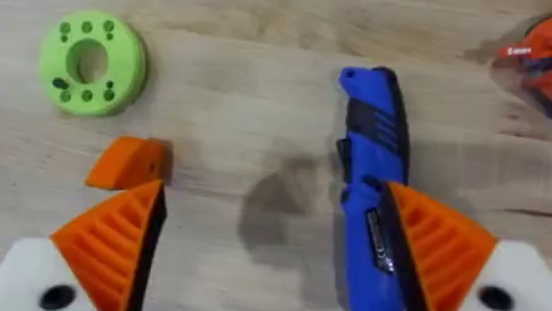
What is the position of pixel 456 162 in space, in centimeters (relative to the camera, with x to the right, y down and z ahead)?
(14.6, 0.6, 37.1)

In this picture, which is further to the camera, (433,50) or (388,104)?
(433,50)

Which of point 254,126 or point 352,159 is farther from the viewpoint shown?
point 254,126

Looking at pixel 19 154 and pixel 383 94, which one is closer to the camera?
pixel 383 94

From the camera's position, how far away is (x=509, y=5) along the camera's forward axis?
1.223 feet

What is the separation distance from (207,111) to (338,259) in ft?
0.544

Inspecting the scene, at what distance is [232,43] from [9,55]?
0.662 feet

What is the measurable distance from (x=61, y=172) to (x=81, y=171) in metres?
0.018

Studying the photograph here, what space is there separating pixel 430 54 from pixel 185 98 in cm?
20.7

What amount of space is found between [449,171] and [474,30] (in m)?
0.115

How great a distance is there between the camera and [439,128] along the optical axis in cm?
37.3

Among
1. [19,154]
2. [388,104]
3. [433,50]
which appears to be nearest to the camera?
[388,104]

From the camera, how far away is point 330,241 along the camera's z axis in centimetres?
37.6

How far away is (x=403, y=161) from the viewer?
342mm

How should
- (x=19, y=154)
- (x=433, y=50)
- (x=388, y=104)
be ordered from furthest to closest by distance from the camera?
(x=19, y=154) > (x=433, y=50) > (x=388, y=104)

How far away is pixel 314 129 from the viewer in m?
0.382

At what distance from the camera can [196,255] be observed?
386 millimetres

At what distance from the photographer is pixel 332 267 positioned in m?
0.375

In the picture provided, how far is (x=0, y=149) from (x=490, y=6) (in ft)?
1.427

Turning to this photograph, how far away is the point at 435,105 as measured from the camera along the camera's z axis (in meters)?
0.374

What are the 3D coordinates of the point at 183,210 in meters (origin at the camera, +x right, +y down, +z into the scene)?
(-0.079, 0.047, 0.388)

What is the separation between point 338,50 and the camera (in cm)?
38.3

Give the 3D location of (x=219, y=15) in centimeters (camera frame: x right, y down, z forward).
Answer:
(-4.8, -11.9, 39.3)
